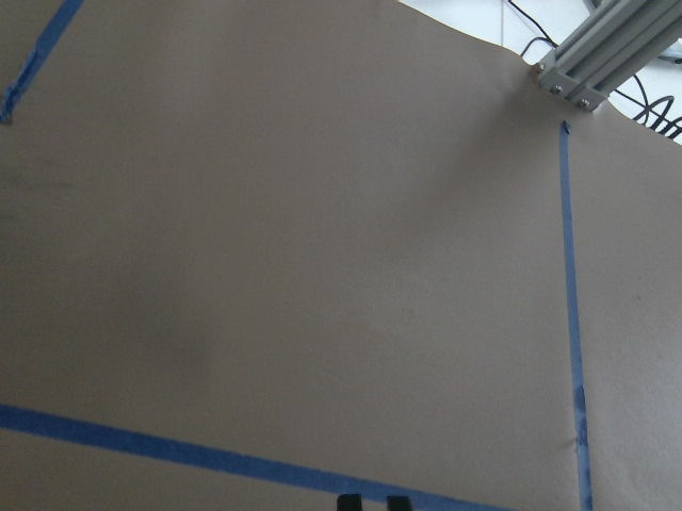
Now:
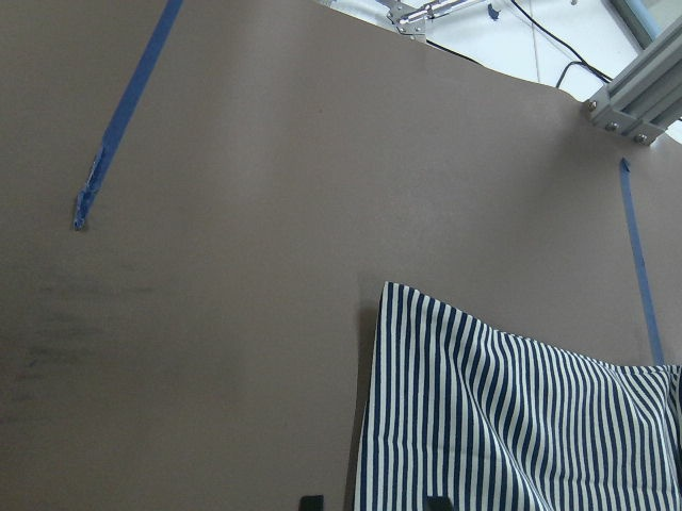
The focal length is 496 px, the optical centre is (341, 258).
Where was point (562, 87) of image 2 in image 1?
[524, 60]
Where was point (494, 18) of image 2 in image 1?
out of view
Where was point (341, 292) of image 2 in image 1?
[266, 211]
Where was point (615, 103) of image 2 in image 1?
[560, 66]
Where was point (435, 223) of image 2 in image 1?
[369, 159]
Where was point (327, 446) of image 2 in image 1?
[235, 348]
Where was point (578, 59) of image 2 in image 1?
[543, 35]
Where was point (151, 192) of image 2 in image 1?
[82, 96]
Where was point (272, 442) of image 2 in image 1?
[180, 339]
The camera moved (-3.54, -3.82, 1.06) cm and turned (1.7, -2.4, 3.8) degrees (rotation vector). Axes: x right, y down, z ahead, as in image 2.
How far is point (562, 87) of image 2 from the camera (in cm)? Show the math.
In image 1: (524, 60)
Lens distortion: small
Corrected for the turn = (524, 60) rotated by (-1.7, 2.4, -3.8) degrees = (532, 62)
Parallax in x = 532 - 562 = -30 px
Pixels from centre = 532 - 341 = 191 px
Depth = (focal length * move right - pixels from centre * move ahead) / parallax = (496 * (-3.54) - 191 * 1.06) / (-30) = (-1755.84 - 202.46) / (-30) = -1958.3 / (-30) = 65.3 cm
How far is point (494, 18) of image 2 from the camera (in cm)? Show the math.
In image 1: out of view, so can't triangulate
Depth: about 68.2 cm
